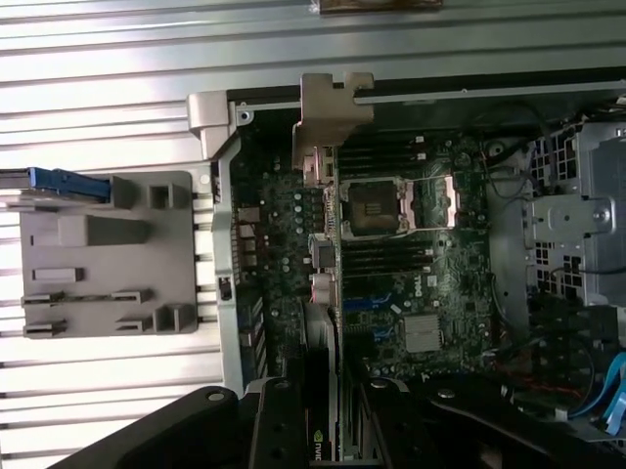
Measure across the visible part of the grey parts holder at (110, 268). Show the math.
Actual span ≈ 21.7 cm
Edge pixels: (23, 257), (193, 252)
Span in the image = √((193 − 23)² + (257 − 252)²) = 170 px
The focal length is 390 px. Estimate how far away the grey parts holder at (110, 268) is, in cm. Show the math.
Distance = focal length × actual span ÷ span in the image = 390 × 21.7 ÷ 170 = 49.8 cm
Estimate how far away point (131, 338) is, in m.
0.498
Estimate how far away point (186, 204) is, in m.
0.489
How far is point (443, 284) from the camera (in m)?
0.479
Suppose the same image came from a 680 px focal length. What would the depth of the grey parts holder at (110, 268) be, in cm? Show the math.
Distance = focal length × actual span ÷ span in the image = 680 × 21.7 ÷ 170 = 86.8 cm
